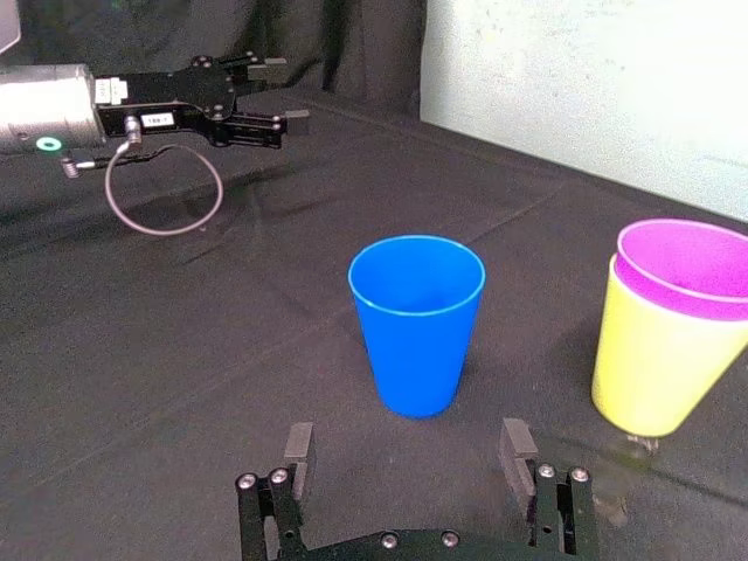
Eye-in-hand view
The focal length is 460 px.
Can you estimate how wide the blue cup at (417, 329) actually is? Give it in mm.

56mm

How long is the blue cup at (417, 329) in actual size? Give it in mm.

94mm

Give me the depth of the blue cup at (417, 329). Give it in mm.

198mm

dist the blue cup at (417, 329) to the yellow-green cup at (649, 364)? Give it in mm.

103mm

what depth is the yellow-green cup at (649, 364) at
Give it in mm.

200mm

